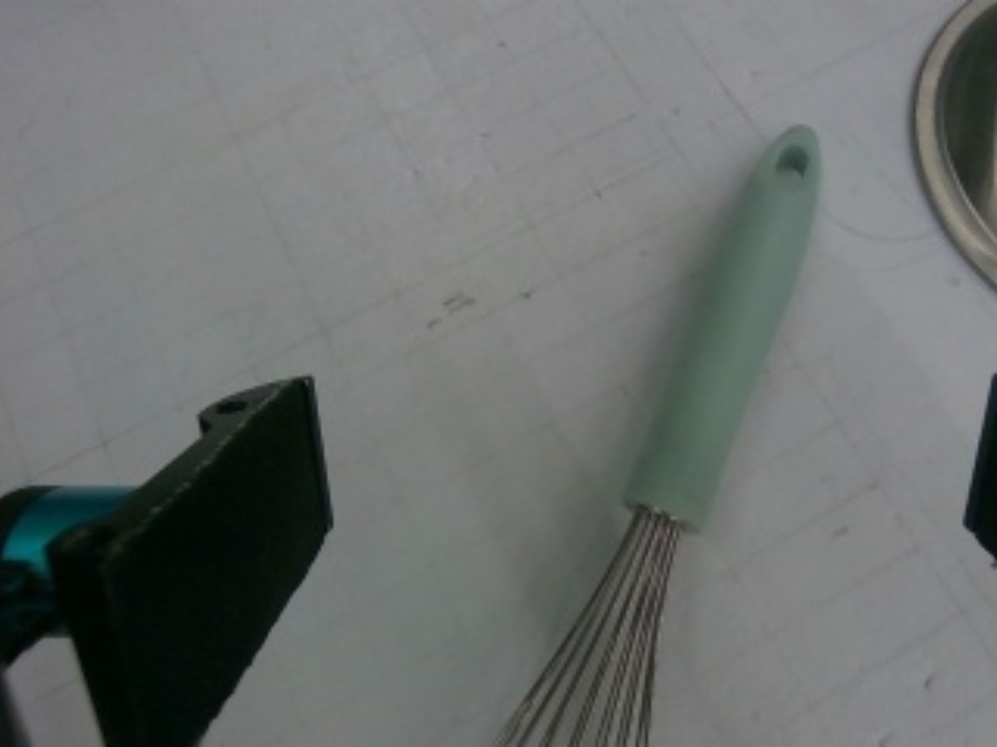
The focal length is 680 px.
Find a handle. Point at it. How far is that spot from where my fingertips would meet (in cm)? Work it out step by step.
Where the fingertips would meet: at (626, 412), depth ≈ 11.2 cm
Handle: at (764, 244), depth ≈ 18.5 cm
Forward = object depth − fingertip depth = 18.5 − 11.2 = 7.3 cm
Right of the fingertips ≈ 4.4 cm
Down from the fingertips ≈ -4.2 cm
Straight-line distance = √(forward² + right² + down²) = √(7.3² + 4.4² + (-4.2)²) = 9.5 cm
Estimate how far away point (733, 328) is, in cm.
17.7
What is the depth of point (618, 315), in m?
0.199
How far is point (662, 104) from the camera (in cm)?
21.8
